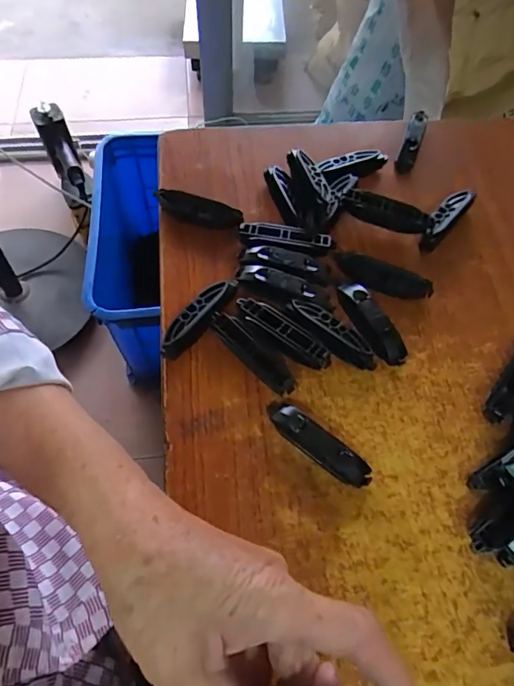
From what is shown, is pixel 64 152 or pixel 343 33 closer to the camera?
pixel 64 152

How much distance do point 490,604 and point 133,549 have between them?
0.749 ft

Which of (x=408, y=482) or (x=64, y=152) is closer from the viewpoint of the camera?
(x=408, y=482)

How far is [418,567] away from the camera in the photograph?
0.293 metres

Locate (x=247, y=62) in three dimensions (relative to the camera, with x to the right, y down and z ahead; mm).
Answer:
(-26, -763, 1258)

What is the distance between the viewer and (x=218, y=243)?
40.0cm

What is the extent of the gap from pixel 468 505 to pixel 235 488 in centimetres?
15.7

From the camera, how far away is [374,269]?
0.377 m

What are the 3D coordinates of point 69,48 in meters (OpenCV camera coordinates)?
(-0.608, -0.954, 1.496)

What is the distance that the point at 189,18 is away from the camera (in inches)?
60.38

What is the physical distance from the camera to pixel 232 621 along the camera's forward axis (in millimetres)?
189

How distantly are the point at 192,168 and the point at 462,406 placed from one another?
0.316 m

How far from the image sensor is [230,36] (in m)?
1.173

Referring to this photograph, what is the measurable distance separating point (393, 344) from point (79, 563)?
0.282 metres

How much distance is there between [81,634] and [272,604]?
0.627ft

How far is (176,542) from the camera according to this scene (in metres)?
0.202

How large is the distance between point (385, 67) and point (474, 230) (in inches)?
25.25

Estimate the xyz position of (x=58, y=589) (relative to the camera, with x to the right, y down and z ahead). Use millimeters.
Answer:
(-140, 173, 326)

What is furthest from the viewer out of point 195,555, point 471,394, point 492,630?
point 471,394

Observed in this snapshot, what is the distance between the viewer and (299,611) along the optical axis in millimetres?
192

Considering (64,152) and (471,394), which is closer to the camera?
(471,394)

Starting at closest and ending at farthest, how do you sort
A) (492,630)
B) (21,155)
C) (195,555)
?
(195,555) < (492,630) < (21,155)

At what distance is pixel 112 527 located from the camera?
201 mm
